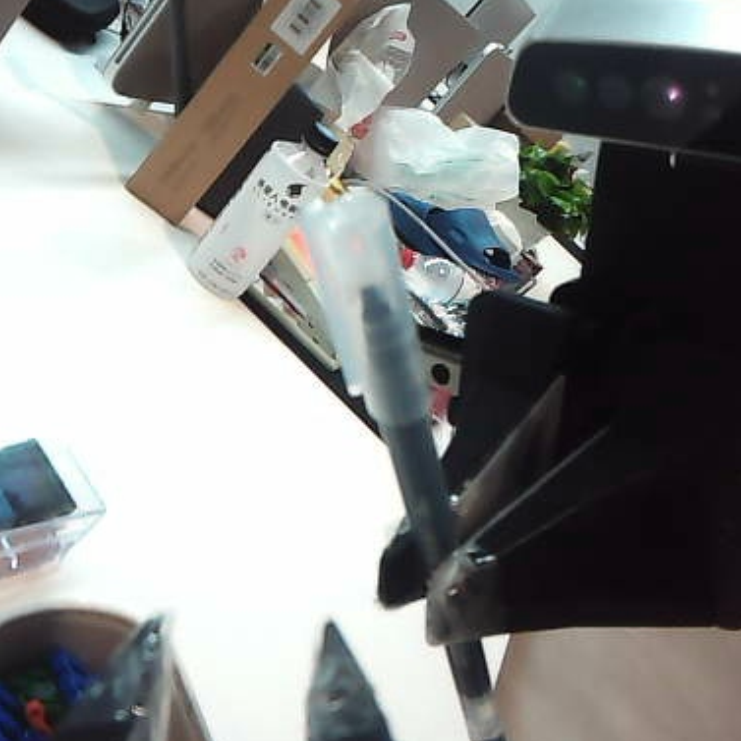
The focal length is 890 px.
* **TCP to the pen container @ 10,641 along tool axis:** 19 centimetres
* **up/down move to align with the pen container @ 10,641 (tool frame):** down 23 centimetres
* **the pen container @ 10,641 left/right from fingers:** left 13 centimetres
